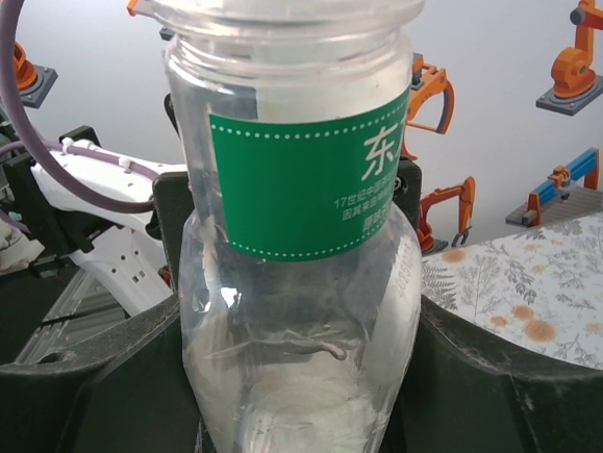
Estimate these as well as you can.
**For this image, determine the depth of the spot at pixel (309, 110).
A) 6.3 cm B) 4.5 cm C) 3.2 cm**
A

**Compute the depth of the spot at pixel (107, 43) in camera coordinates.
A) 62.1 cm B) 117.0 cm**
A

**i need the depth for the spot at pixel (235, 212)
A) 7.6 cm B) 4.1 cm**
A

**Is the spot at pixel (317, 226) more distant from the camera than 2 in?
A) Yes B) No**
A

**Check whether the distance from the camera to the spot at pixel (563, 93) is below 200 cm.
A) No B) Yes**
B

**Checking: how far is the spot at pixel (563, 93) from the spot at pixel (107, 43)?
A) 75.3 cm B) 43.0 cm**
A

